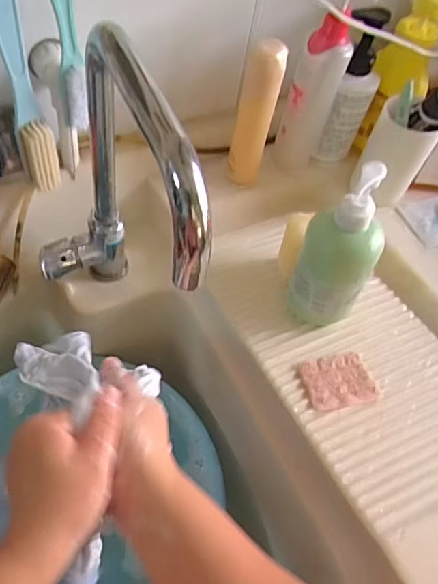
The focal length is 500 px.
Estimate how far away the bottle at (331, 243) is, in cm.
47.9
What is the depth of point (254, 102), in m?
0.564
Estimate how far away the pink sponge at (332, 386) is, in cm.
50.2
